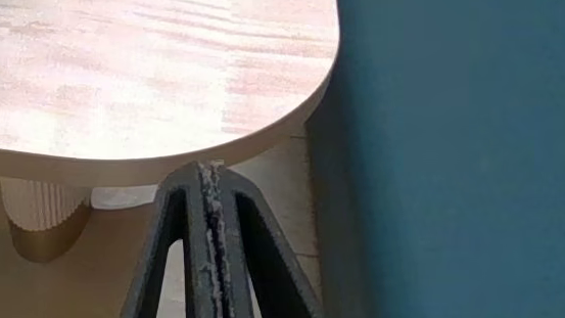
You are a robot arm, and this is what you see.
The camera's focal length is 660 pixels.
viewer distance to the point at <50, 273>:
1012 mm
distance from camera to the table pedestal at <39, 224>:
985 mm
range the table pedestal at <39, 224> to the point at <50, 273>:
88 mm
